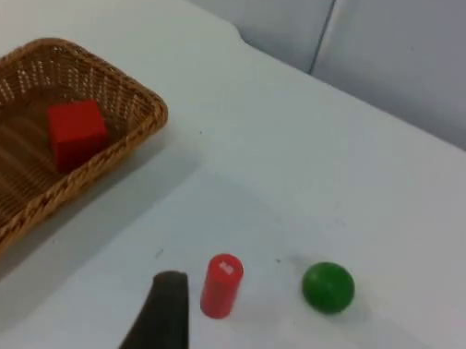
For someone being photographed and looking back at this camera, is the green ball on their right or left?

left

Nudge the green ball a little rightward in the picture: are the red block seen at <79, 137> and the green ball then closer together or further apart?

further apart

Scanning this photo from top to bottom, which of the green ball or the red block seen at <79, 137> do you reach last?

the green ball

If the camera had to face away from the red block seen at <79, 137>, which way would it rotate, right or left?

right

